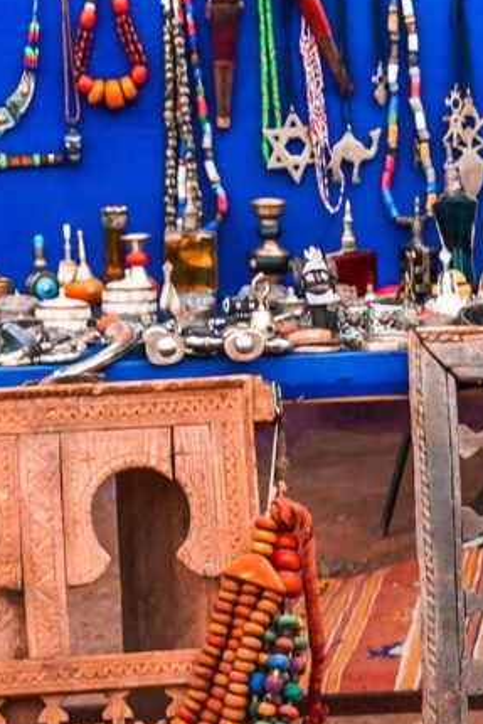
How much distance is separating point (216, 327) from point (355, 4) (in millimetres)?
985

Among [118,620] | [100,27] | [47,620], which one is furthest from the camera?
[118,620]

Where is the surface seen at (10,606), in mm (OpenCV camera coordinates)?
(-426, 453, 3934)

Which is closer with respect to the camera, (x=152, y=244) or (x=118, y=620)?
(x=152, y=244)

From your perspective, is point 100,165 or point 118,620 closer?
point 100,165

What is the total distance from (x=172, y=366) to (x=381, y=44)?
1.12 meters

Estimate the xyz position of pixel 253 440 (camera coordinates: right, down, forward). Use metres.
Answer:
(0.02, 0.14, 3.89)

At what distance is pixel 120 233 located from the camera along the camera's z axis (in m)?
4.62

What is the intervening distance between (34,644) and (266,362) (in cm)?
68

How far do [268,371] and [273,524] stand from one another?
0.32 meters

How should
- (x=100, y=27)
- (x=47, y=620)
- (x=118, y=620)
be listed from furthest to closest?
(x=118, y=620) > (x=100, y=27) > (x=47, y=620)

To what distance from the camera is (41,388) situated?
391 cm

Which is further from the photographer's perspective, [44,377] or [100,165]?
[100,165]

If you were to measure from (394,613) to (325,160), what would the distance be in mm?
1288

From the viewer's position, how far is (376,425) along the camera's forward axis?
7.98 metres

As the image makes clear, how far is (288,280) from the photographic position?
15.2ft

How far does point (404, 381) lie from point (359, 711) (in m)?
1.05

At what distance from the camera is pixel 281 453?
13.1 feet

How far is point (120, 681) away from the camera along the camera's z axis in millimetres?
3888

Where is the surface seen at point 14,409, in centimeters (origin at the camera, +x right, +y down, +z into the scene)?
(-42, 9, 391)

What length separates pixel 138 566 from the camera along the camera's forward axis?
4396mm

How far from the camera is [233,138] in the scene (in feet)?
15.7

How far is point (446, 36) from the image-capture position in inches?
189
